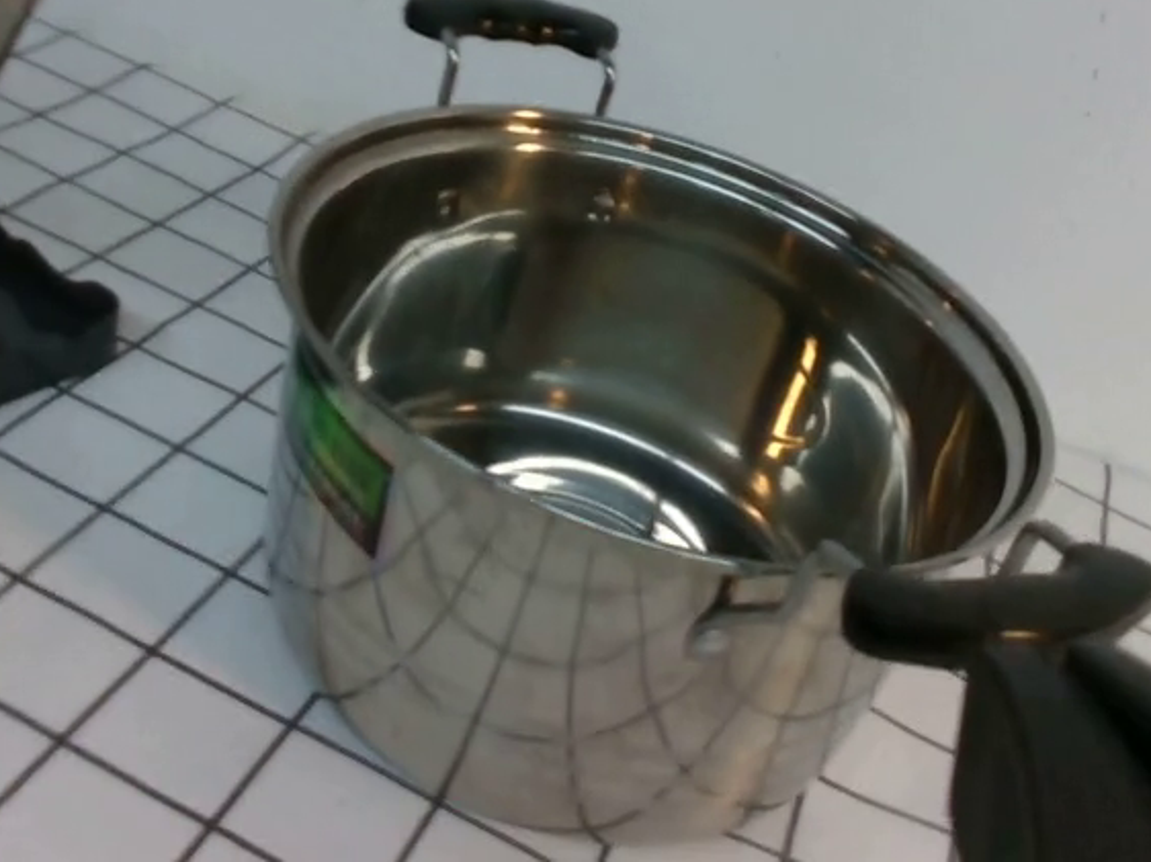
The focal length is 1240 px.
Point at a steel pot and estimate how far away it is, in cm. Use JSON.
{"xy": [648, 437], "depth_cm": 51.0}
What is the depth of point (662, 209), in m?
0.47
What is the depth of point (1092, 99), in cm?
54.8
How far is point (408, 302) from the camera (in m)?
0.45
